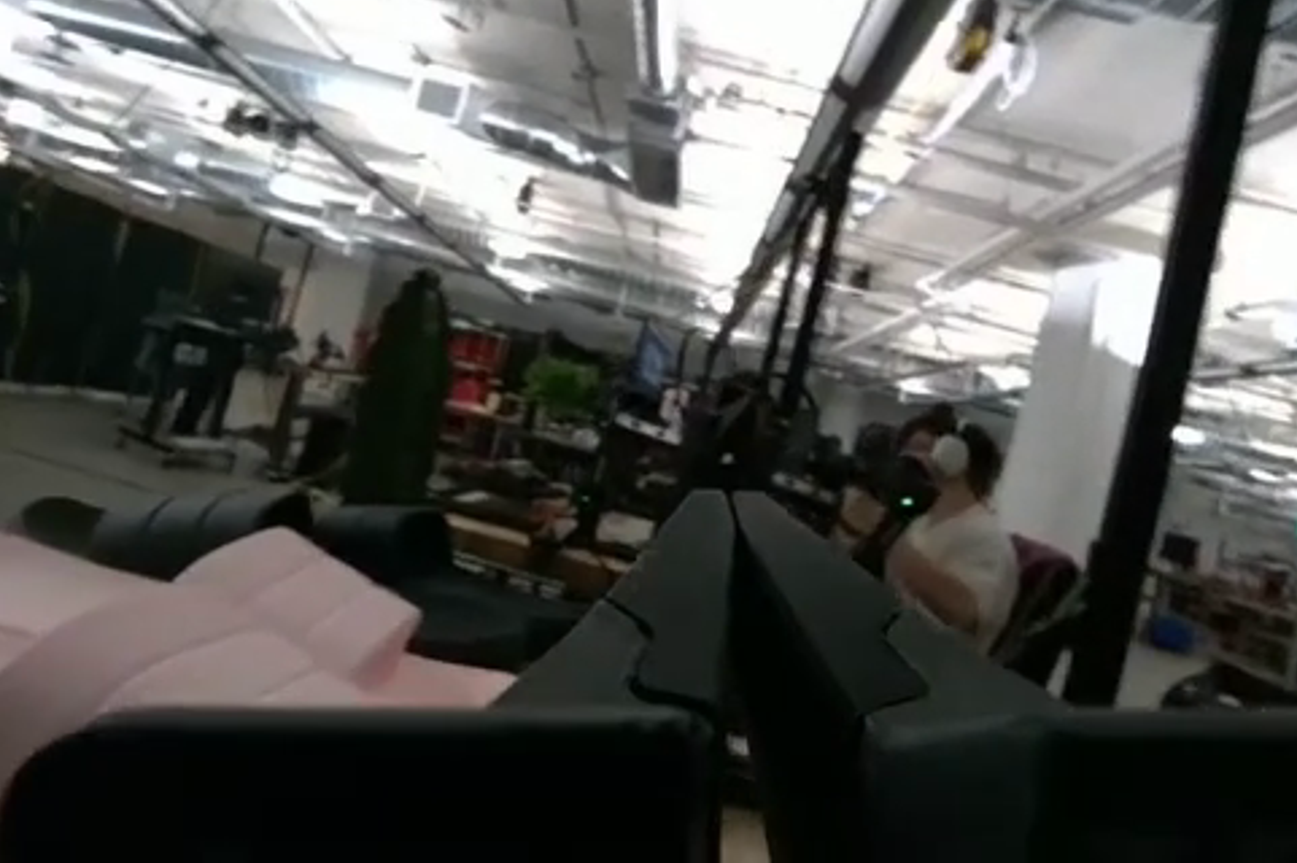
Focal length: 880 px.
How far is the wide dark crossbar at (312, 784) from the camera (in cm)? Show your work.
Physical size ≈ 2.8 cm
Edges: (12, 784), (710, 784)
Size in the image = 710 - 12 = 698 px
Depth = focal length * physical size / size in the image = 880 * 2.8 / 698 = 3.5 cm
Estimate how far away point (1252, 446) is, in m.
5.387
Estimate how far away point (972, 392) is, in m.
5.735
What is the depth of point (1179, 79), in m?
3.974
